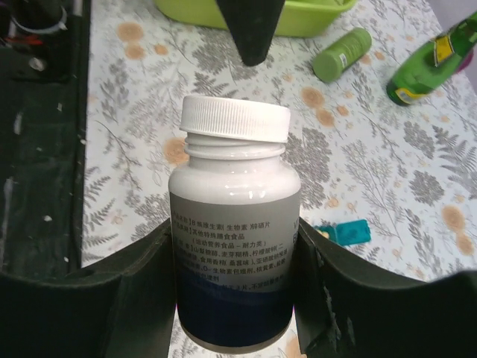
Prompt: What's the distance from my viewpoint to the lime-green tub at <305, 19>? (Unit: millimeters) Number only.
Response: 465

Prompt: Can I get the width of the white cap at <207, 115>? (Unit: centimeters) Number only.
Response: 1.2

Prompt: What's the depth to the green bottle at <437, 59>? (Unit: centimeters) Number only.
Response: 42.4

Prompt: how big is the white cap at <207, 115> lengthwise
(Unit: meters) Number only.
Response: 0.036

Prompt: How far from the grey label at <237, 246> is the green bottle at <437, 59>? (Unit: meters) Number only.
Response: 0.485

